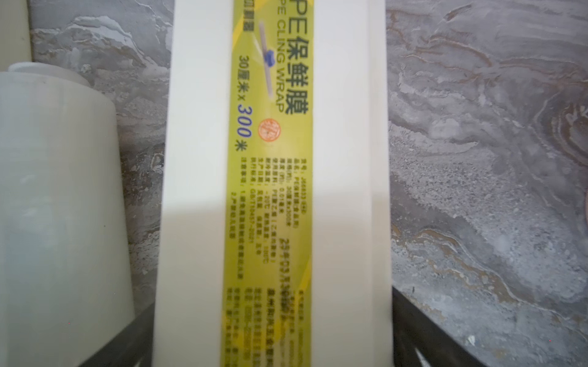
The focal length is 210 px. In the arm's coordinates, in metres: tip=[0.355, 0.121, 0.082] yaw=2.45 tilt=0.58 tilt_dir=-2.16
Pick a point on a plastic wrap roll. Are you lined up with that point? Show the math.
Plastic wrap roll: at (66, 294)
Going straight down, the gripper lands at: (283, 298)
Error right in the picture ≈ -0.130 m
Error up in the picture ≈ -0.010 m
Picture right, in the arm's axes = (cos(yaw), sin(yaw)) = (cos(2.45), sin(2.45)) = (-0.770, 0.638)
Picture up, in the arm's axes = (-sin(yaw), cos(yaw)) = (-0.638, -0.770)
Move = error right · picture right + error up · picture up = -0.130 · (-0.770, 0.638) + (-0.010) · (-0.638, -0.770) = (0.106, -0.075) m
New position = tip + move = (0.355, 0.121) + (0.106, -0.075) = (0.461, 0.046) m
Distance to move = √(0.106² + (-0.075)²) = 0.130 m
Lined up (within 0.02 m)? 0.130 ≥ 0.02, so no
